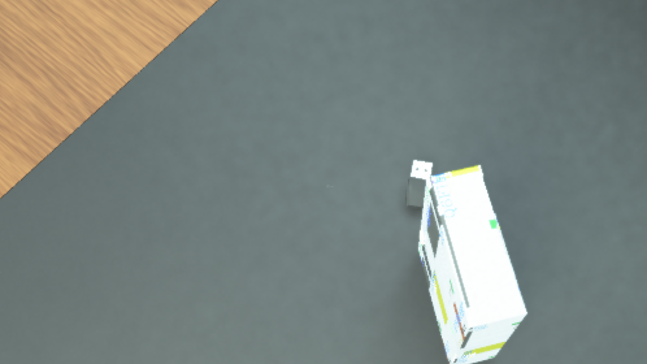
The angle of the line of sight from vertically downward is 22°.
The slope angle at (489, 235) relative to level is 0°.
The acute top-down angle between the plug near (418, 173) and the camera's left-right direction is 77°.
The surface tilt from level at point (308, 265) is 0°.
